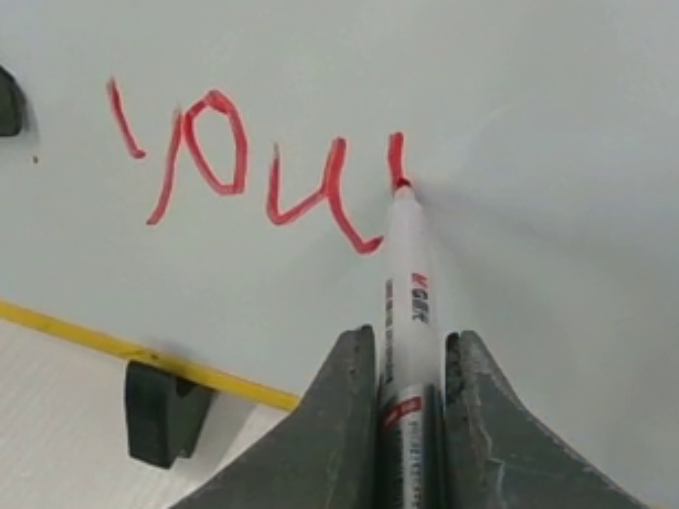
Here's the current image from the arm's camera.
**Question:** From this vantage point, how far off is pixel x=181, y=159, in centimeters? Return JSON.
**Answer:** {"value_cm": 23.2}

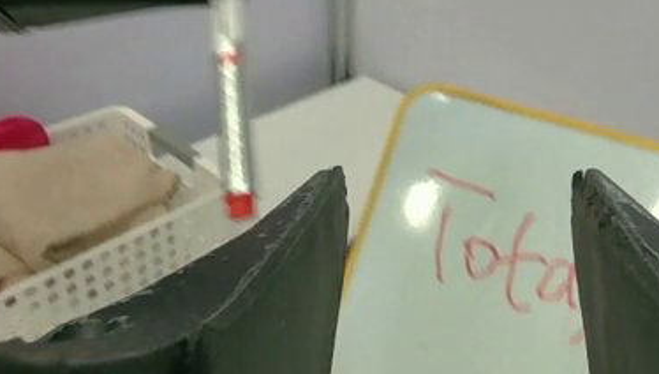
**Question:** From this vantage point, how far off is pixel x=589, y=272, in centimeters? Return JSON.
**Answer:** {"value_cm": 12.4}

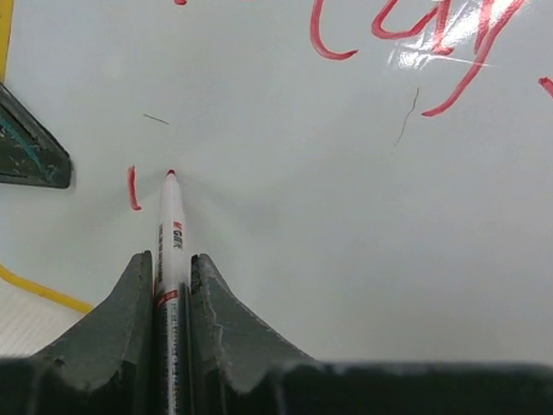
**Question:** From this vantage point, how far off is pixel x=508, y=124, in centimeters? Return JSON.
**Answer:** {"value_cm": 19.5}

